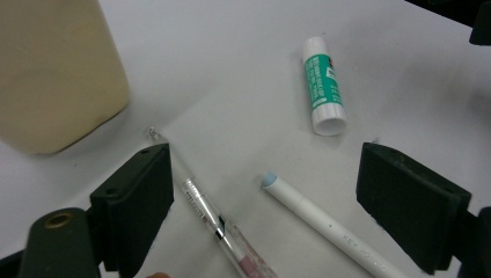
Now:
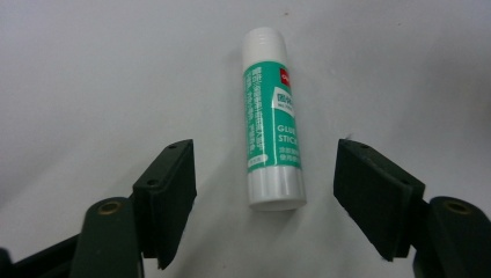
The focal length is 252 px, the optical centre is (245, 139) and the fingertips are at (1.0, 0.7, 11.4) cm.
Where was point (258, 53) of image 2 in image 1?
[314, 50]
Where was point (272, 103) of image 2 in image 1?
[326, 74]
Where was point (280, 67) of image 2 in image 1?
[329, 58]
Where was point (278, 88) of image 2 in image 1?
[329, 68]
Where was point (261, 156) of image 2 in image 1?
[322, 99]
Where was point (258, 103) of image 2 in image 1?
[318, 74]
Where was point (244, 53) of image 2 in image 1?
[304, 51]
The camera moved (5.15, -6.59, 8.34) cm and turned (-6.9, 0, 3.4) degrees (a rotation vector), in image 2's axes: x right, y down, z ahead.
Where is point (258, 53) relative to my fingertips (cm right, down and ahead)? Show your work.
Same point in image 1: (314, 50)
Lens distortion: small
With the camera's turn undone = (314, 50) rotated by (6.9, 0, -3.4) degrees = (311, 10)
Parallax in x = 311 − 258 = 53 px
Pixels from centre = 311 − 245 = 66 px
Depth = (focal length × move right − pixels from centre × move ahead) / parallax = (252 × 5.15 − 66 × 8.34) / 53 = (1297.8 − 550.44) / 53 = 747.36 / 53 = 14.1 cm
Right of the camera = (x − centre x) × depth / focal length = (258 − 245) × 14.1 / 252 = 0.7 cm
Down from the camera = (y − centre y) × depth / focal length = (53 − 139) × 14.1 / 252 = -4.8 cm
From the fingertips = (right, down, depth) − fingertips = (0.7, -4.8, 14.1) − (1.0, 0.7, 11.4) = (-0.3, -5.5, 2.7) cm
Between the fingers? no
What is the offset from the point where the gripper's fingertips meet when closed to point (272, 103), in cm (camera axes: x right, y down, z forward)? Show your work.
Same point in image 1: (326, 74)
Lens distortion: small
With the camera's turn undone = (326, 74) rotated by (6.9, 0, -3.4) degrees = (324, 35)
Parallax in y = 35 − 103 = -68 px
Pixels from centre = 35 − 139 = -104 px
Depth = (focal length × move down − pixels from centre × move ahead) / parallax = (252 × (-6.59) − (-104) × 8.34) / (-68) = (-1660.68 − (-867.36)) / (-68) = -793.32 / (-68) = 11.7 cm
Right of the camera = (x − centre x) × depth / focal length = (272 − 245) × 11.7 / 252 = 1.3 cm
Down from the camera = (y − centre y) × depth / focal length = (103 − 139) × 11.7 / 252 = -1.7 cm
From the fingertips = (right, down, depth) − fingertips = (1.3, -1.7, 11.7) − (1.0, 0.7, 11.4) = (0.3, -2.4, 0.3) cm
Between the fingers? no
